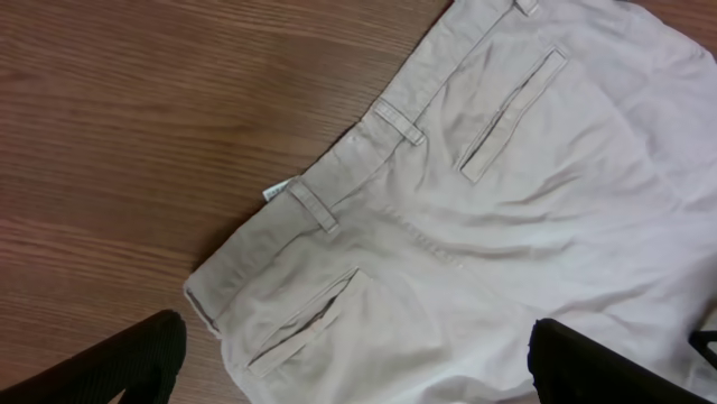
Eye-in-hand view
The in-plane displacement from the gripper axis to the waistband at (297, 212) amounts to 5.6 cm left and 8.0 cm down.
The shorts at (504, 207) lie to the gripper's right.
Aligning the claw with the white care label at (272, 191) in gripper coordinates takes 7.7 cm left and 6.1 cm down.
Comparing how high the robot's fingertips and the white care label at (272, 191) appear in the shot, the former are lower.
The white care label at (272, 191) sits 24.5 cm from the gripper's fingertips.
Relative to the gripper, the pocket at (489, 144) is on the right.
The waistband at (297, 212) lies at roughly 32.8 cm from the camera.
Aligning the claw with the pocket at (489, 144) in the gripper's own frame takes 12.0 cm right and 2.7 cm down.
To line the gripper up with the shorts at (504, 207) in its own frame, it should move 13.8 cm right and 8.3 cm down.
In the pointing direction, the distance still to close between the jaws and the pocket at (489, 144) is 25.6 cm.
